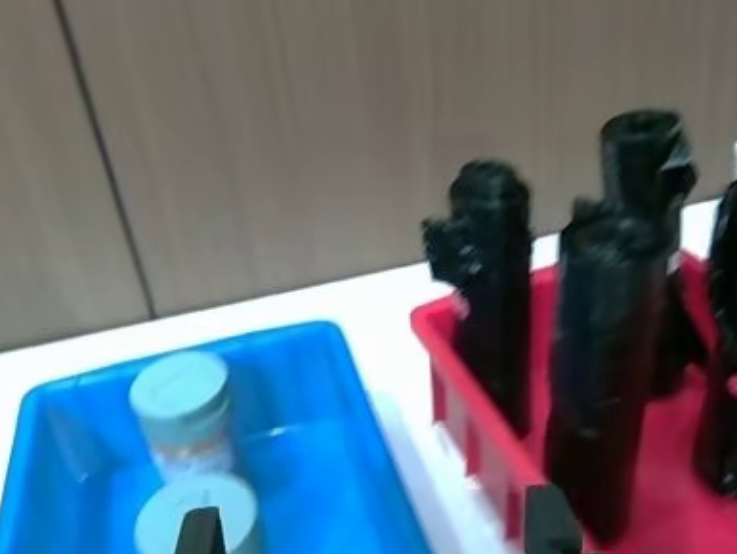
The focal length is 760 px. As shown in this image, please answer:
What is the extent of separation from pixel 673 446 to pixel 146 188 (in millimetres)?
378

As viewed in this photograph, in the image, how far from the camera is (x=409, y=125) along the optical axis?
0.56 metres

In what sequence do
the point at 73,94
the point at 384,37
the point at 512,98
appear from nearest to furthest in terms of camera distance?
the point at 73,94, the point at 384,37, the point at 512,98

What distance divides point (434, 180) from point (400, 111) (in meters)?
0.06

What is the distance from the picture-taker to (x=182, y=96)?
50.7cm

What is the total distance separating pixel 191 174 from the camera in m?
0.54

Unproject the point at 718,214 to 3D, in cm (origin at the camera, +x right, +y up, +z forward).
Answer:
(15.1, 2.7, 32.8)

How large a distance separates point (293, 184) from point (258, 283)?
0.09 meters

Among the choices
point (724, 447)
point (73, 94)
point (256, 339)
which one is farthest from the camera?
point (73, 94)

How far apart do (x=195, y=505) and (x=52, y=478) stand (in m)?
0.12

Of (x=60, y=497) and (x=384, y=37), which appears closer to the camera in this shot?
(x=60, y=497)

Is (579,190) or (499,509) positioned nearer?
(499,509)

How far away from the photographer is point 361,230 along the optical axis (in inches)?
23.26

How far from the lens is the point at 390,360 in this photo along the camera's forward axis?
517 millimetres

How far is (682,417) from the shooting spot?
17.11 inches

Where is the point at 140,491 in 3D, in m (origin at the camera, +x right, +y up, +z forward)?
(-0.130, -0.122, 0.425)

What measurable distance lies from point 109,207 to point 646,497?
0.39 m

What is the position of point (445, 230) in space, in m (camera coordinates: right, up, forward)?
(0.037, 0.023, 0.369)

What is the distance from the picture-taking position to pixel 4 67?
1.540 ft

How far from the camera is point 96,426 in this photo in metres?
0.42

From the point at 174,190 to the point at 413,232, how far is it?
0.620 feet

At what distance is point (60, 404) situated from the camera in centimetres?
40.8

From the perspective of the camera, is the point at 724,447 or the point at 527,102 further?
the point at 527,102
